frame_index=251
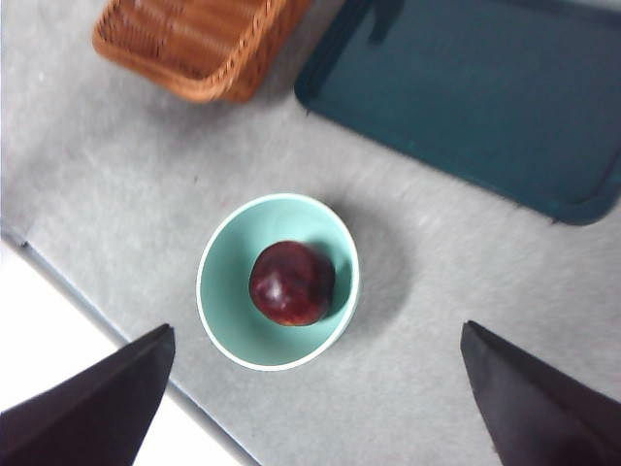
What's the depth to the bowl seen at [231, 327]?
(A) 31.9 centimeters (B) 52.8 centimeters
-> A
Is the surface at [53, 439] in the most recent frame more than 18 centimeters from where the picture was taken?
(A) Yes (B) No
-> B
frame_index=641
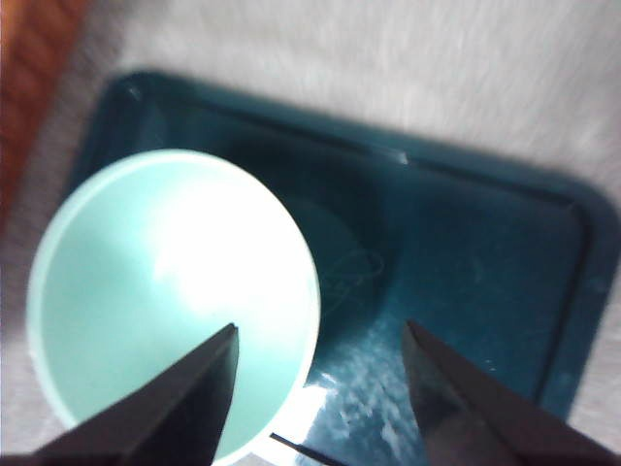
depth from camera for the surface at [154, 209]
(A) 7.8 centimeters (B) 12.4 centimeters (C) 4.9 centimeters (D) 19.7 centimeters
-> D
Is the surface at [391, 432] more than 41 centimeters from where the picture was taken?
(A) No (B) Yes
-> A
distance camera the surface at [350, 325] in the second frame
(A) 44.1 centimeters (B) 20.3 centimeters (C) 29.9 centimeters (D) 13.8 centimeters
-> B
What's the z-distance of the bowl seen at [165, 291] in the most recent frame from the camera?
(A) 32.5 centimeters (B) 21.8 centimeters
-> B
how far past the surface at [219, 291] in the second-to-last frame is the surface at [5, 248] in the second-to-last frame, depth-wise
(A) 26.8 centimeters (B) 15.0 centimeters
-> B
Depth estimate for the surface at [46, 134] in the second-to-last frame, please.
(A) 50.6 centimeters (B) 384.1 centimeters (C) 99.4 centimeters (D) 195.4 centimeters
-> A
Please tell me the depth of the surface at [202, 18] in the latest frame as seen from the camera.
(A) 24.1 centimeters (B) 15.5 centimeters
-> A
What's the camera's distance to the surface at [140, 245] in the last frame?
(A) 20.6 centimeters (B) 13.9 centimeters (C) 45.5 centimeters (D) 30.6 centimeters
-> A
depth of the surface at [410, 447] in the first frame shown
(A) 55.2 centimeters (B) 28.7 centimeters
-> B
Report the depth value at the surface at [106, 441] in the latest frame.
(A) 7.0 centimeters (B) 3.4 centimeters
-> A
